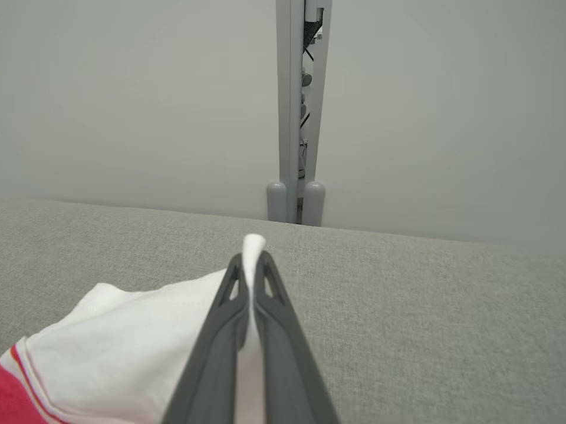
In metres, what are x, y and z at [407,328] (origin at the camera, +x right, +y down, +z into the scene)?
(0.082, 0.077, 0.197)

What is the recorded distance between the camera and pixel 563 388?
16.7cm

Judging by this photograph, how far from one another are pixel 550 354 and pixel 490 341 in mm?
34

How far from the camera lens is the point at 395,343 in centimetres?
18.8

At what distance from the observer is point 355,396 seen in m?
0.159

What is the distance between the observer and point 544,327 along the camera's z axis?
20.1 centimetres

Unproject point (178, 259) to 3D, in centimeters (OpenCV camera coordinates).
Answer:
(-9.6, 4.4, 25.3)

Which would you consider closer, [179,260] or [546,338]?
[546,338]

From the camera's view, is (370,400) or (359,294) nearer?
(370,400)

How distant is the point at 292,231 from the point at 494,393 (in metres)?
0.186

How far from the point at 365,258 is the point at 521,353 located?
0.378 feet

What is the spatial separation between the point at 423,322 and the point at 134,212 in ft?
1.008

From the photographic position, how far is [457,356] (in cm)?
18.1

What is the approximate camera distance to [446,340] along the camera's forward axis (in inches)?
7.48

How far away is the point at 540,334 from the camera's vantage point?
0.641 feet

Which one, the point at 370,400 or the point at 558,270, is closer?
the point at 370,400

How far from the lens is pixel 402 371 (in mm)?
172
